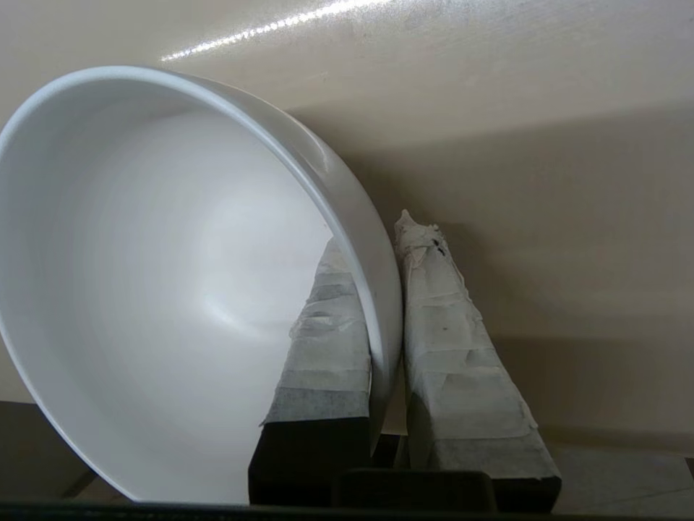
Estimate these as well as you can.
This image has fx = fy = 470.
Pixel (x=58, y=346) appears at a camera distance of 0.141 meters.
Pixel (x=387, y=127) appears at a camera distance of 0.143 meters.
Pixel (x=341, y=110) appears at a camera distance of 0.145 meters.
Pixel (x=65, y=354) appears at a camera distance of 0.142 meters.
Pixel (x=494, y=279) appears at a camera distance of 0.151 meters.
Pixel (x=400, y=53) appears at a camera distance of 0.135 meters.
